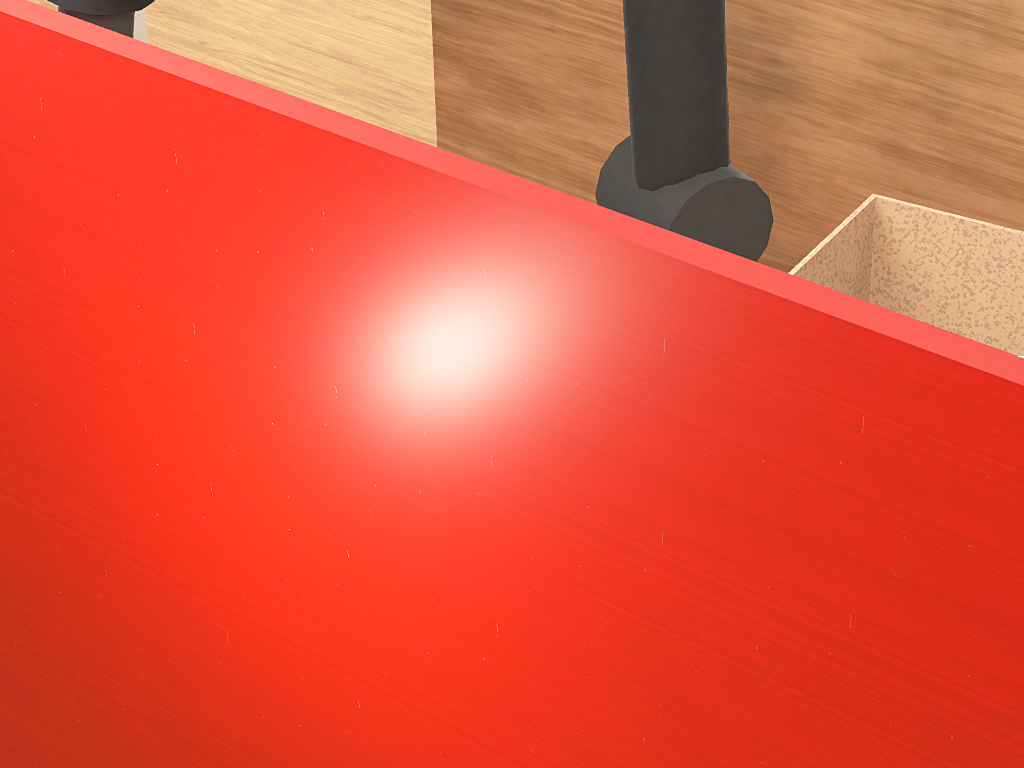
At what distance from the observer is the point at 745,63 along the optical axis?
96.81 inches

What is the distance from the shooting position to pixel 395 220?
1290 mm

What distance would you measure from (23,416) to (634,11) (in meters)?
0.591

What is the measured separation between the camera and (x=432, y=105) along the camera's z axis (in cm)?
455.5

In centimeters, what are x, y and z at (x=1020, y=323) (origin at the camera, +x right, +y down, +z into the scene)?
(38.8, -4.6, 188.1)

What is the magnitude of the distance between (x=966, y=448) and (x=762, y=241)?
91.6cm

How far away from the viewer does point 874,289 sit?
1.940 m

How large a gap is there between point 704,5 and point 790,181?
61.9 cm

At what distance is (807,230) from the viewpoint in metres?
2.501

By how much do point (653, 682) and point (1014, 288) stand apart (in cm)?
67.3

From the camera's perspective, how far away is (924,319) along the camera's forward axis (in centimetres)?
192.7

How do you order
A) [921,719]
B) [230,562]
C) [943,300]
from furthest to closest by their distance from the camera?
1. [943,300]
2. [230,562]
3. [921,719]

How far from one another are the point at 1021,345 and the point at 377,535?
2.210 ft

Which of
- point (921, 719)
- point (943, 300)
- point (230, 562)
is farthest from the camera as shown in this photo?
point (943, 300)

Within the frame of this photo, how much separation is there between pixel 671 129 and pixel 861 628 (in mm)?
812

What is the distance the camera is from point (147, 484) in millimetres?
1555

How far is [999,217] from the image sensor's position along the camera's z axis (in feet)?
7.671

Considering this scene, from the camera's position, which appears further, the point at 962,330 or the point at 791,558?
the point at 962,330

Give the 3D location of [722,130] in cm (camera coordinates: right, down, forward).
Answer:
(16.8, -20.2, 196.2)

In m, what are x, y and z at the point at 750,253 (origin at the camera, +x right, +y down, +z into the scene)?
(0.195, -0.106, 2.008)

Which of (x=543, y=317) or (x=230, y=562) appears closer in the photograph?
(x=543, y=317)

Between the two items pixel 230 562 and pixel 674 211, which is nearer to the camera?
pixel 230 562

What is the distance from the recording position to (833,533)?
1.181 m
